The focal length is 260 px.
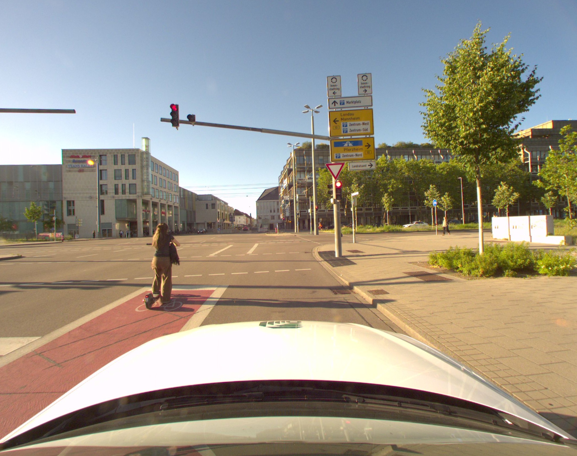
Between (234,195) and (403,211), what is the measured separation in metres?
50.2

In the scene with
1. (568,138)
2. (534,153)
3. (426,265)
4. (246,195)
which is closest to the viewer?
(426,265)

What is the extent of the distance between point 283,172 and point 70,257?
2634 inches

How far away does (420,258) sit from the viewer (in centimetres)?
961

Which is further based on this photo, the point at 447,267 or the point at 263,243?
the point at 263,243

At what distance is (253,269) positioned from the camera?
28.4 ft

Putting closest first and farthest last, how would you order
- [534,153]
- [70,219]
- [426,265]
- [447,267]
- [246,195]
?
1. [447,267]
2. [426,265]
3. [246,195]
4. [70,219]
5. [534,153]

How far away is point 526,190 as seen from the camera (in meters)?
65.4

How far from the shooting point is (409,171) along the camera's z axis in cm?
5622

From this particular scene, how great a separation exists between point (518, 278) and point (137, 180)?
68924 millimetres

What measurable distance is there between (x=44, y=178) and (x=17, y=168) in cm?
624

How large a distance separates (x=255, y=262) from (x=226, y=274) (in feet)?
7.39

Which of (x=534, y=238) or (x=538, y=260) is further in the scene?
(x=534, y=238)

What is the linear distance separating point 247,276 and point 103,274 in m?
4.72

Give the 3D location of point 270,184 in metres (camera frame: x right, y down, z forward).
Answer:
(-2.49, -5.76, 34.42)

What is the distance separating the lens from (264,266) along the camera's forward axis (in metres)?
9.16

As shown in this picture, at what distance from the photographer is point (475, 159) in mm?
7485

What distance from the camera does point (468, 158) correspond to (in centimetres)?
755

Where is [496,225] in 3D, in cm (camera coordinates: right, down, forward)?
(1299, -19, 1683)

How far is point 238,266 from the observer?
366 inches

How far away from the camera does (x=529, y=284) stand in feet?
18.0

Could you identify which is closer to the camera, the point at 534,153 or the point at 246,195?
the point at 246,195

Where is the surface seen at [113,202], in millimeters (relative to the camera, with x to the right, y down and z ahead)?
(-41445, -5951, 59140)
